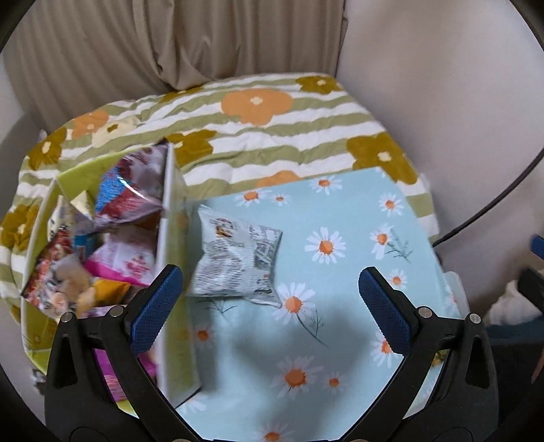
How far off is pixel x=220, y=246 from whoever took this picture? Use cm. 23.2
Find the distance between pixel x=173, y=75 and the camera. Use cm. 86.0
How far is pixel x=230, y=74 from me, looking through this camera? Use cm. 107.4
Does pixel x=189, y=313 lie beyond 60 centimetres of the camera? Nope
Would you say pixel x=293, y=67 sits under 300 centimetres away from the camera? Yep
